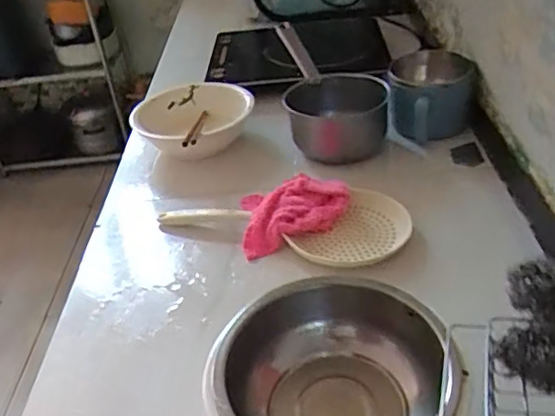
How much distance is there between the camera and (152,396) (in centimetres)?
66.3

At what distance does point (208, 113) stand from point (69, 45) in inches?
62.70

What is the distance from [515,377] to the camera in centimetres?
48.3

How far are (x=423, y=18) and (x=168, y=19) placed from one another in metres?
1.446

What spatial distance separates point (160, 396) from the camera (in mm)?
660

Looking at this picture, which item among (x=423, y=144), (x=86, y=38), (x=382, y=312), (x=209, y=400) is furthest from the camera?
(x=86, y=38)

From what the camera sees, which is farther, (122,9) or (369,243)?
(122,9)

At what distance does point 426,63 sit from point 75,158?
1.967 metres

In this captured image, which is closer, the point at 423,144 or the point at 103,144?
the point at 423,144

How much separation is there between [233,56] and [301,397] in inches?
37.20

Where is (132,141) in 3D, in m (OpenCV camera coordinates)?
(-0.248, -0.114, 1.036)

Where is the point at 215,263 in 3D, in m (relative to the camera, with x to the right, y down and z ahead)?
(-0.081, 0.073, 0.790)

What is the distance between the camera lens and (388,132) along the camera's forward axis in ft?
3.186

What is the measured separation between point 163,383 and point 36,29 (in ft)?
7.410

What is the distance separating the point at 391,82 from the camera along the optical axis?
0.963 m

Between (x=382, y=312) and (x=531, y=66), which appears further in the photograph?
(x=531, y=66)

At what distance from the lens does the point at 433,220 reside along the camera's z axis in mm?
896

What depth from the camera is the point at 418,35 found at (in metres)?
1.310

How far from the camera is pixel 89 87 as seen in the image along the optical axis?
2774 millimetres

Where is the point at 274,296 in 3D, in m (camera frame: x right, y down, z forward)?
(-0.003, 0.089, 0.602)

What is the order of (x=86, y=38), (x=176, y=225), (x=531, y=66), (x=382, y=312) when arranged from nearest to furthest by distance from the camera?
(x=382, y=312) < (x=531, y=66) < (x=176, y=225) < (x=86, y=38)

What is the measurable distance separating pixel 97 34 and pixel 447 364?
2190 mm

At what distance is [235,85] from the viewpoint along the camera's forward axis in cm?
109.7
